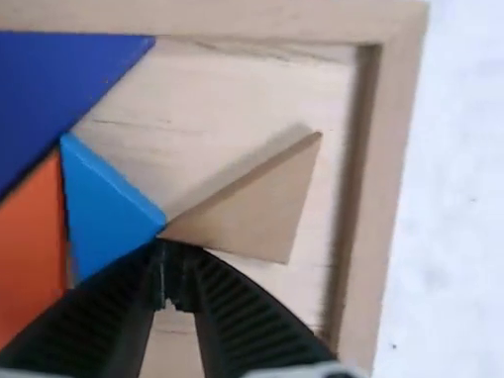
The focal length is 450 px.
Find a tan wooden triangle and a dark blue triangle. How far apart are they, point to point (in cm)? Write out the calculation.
Tan wooden triangle: pixel (256, 209), depth ≈ 12.1 cm
Dark blue triangle: pixel (20, 100), depth ≈ 11.6 cm
Difference across the image ≈ 6.8 cm
Depth difference = 12.1 - 11.6 = 0.5 cm
Total distance = sqrt(difference across the image^2 + depth difference^2) = sqrt(6.8^2 + 0.5^2) = 6.8 cm
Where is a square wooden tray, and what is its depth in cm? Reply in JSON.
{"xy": [395, 189], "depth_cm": 11.9}
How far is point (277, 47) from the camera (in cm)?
11.5
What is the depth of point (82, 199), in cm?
12.1
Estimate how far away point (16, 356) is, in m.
0.08
